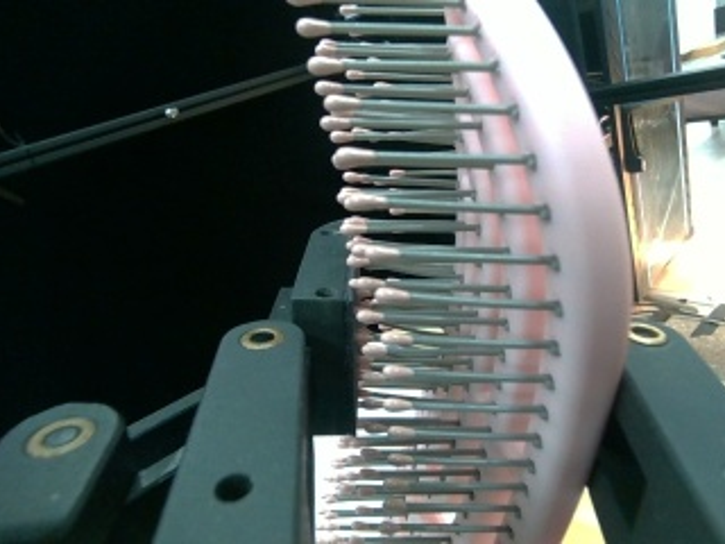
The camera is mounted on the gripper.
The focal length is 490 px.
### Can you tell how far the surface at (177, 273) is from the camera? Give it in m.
1.169

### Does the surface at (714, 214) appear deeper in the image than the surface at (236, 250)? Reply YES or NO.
YES

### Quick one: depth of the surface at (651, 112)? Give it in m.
1.510

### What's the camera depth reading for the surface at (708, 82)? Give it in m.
0.870

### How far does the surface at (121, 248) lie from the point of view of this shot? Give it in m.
1.104

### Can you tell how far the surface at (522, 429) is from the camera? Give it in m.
0.073

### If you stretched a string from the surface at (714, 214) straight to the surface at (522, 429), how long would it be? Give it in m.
2.589

